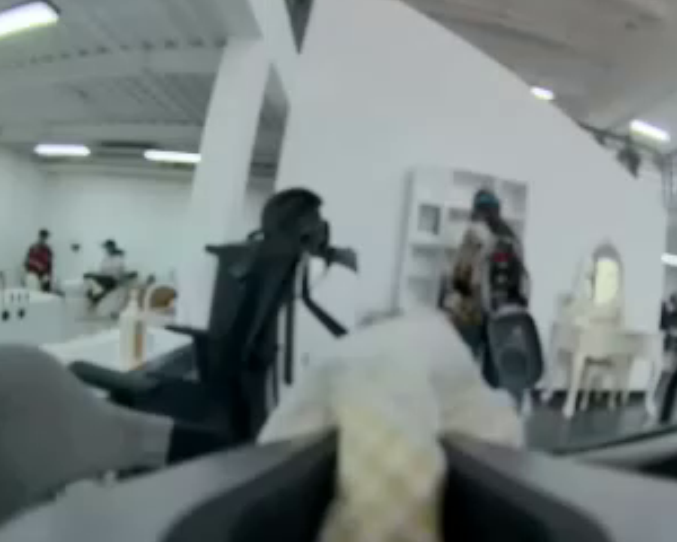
**What is the distance between pixel (x=296, y=301) and pixel (x=587, y=292), measured point to point, in feet?**
9.1 feet

**Quick one: depth of pixel (x=335, y=12), in feet?**
9.3 feet

**Quick sanity check: pixel (x=470, y=98) more than 4.6 feet out from the camera?**
yep

**If I drew a straight line from pixel (x=335, y=12) to pixel (x=332, y=272), how long would it be, in feet?**
9.3 feet

**If I drew a straight line from pixel (x=619, y=114) to pixel (x=470, y=98), how long would it be, in feet?**
18.4 feet

**What is the depth value of pixel (x=355, y=7), in feet?**
9.3 feet

